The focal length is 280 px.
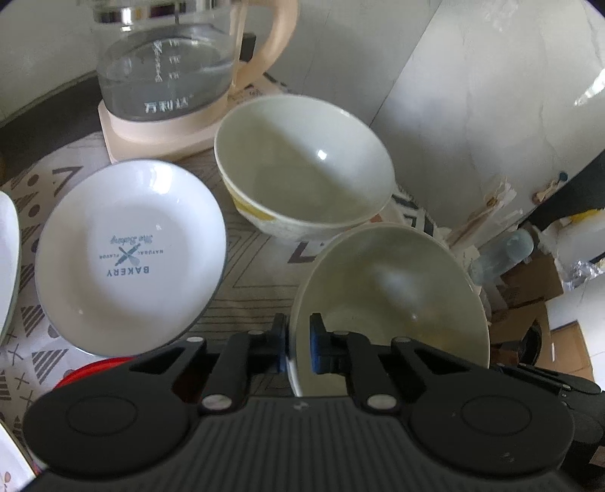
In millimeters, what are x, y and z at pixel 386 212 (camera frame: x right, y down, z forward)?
(93, -43, 290)

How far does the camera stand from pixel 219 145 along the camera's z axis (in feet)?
0.629

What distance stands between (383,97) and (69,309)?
0.944 meters

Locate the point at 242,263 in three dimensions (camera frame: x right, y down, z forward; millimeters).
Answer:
(-48, 9, 231)

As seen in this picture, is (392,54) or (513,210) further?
(392,54)

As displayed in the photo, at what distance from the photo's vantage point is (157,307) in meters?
0.198

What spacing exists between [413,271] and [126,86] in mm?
277

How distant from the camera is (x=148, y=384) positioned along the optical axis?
0.199 ft

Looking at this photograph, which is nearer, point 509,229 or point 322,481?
point 322,481

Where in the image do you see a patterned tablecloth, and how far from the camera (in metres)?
(257, 265), 0.234 metres

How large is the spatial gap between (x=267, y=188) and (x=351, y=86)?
0.573 m

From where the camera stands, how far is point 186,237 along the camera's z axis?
0.746 feet

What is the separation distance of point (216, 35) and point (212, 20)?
16 mm

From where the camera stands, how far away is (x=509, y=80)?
0.457 m

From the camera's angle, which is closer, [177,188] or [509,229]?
[177,188]

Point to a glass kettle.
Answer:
(170, 64)

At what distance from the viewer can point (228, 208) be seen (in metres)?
0.252

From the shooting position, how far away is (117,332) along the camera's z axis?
179mm

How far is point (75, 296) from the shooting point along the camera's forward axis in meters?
0.176
